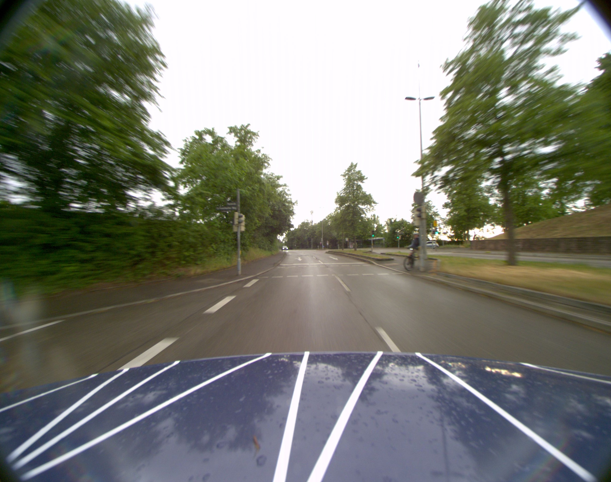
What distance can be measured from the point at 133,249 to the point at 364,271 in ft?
34.3

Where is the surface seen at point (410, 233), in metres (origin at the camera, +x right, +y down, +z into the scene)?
(25.90, -1.74, 52.79)

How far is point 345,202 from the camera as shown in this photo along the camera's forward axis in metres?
27.2

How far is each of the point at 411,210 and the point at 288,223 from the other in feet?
103

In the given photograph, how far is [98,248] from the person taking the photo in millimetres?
7068

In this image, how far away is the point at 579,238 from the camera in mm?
15988

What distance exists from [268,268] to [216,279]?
15.5 feet

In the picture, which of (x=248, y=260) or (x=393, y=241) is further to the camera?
(x=393, y=241)

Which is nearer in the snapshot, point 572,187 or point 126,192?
point 572,187

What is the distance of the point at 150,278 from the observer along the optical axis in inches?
324

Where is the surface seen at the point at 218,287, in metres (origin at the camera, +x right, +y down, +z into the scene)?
(-3.32, 1.81, 8.31)

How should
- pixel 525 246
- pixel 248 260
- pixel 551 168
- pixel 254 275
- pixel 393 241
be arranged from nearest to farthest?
pixel 551 168, pixel 254 275, pixel 248 260, pixel 525 246, pixel 393 241

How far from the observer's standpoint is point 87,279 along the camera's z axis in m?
6.98

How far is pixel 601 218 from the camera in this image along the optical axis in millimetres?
17625

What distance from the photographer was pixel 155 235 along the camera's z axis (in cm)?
856

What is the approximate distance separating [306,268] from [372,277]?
525cm

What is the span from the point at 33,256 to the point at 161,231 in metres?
3.29

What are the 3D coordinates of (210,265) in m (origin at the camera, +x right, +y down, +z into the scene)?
(-4.98, 1.29, 11.43)

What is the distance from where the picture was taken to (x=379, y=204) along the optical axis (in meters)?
26.5

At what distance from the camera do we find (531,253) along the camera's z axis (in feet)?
62.5

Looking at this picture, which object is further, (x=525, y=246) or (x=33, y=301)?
(x=525, y=246)

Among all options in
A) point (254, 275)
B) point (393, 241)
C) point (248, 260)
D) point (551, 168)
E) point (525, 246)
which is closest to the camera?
point (551, 168)

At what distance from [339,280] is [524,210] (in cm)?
3906
